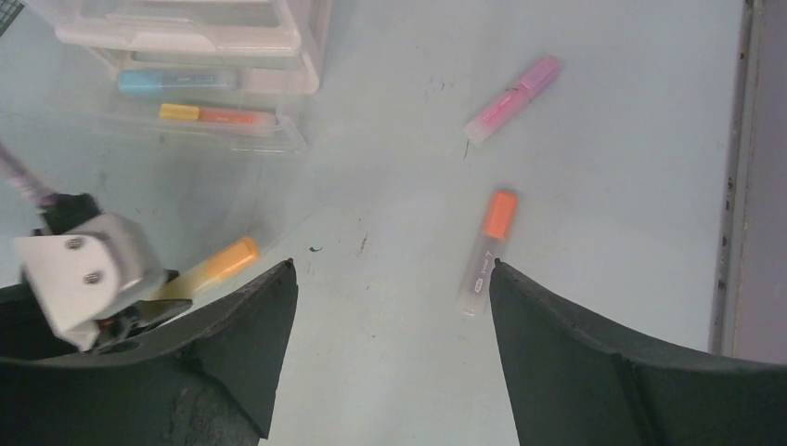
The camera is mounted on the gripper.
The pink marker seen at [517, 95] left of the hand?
No

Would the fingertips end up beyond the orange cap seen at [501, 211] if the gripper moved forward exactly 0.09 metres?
No

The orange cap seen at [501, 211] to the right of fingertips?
Yes

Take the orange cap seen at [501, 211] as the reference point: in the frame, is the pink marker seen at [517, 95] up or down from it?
up

